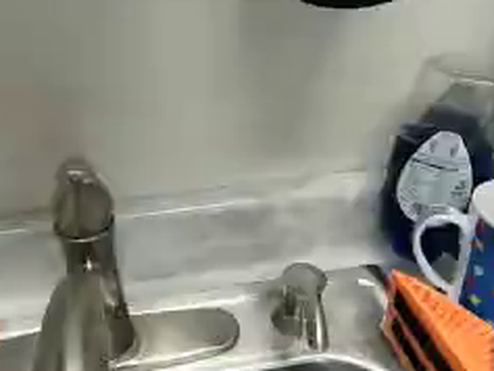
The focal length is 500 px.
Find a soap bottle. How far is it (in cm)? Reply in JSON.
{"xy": [442, 157], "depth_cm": 45.2}
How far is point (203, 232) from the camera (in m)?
0.526
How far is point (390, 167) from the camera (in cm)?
50.3
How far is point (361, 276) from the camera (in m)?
0.550
